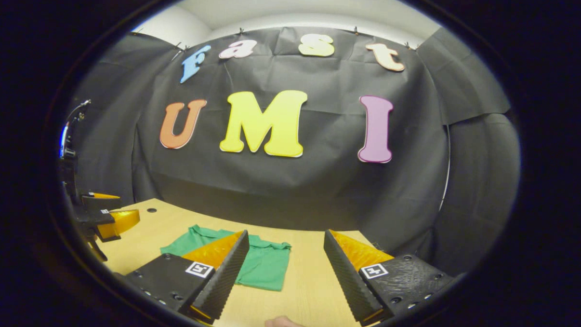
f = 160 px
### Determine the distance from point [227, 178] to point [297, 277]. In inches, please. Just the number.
19.1

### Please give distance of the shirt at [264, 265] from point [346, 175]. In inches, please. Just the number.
17.5

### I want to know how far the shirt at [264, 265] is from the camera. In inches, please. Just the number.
13.4

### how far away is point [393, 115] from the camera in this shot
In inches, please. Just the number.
20.4

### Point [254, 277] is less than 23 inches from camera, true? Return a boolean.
true

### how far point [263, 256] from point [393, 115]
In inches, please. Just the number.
30.5

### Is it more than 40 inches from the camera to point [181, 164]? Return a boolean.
false

